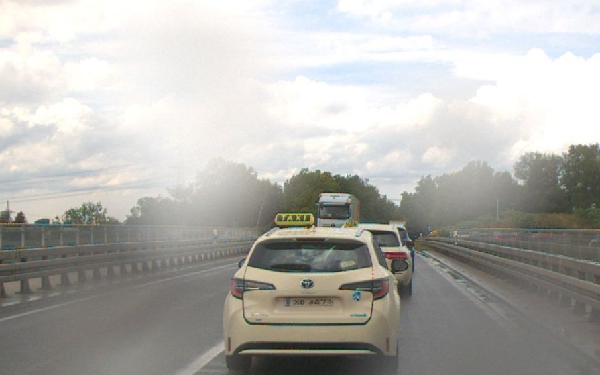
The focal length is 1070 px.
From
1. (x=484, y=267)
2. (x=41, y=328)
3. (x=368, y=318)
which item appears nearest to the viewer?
(x=368, y=318)

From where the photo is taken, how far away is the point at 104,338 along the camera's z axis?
1384 centimetres

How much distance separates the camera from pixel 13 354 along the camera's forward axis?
12.4 metres

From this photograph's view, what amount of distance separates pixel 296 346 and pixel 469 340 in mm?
4605

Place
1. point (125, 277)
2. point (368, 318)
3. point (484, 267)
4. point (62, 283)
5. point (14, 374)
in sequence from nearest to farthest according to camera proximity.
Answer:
1. point (368, 318)
2. point (14, 374)
3. point (62, 283)
4. point (125, 277)
5. point (484, 267)

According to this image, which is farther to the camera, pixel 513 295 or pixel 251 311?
pixel 513 295

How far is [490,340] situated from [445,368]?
286cm

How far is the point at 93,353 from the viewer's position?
41.4ft

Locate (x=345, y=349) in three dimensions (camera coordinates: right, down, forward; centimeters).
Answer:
(43, 143, 987)

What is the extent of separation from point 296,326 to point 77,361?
122 inches

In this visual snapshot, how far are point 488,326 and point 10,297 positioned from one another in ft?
31.6

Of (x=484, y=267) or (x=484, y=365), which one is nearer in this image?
(x=484, y=365)

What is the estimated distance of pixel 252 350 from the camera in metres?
10.1

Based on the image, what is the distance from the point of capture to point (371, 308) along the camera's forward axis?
990 centimetres

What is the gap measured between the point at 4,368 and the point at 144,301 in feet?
30.4

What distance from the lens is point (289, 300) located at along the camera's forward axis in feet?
32.9

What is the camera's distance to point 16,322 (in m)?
16.2

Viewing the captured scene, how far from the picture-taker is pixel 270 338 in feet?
32.5

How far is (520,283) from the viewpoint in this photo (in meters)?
24.6

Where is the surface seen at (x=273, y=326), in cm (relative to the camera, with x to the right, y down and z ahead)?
(-24, 123, 996)

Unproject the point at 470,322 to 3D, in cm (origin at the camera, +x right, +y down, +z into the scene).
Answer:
(269, 204, 1673)

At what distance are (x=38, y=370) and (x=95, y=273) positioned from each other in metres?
16.0
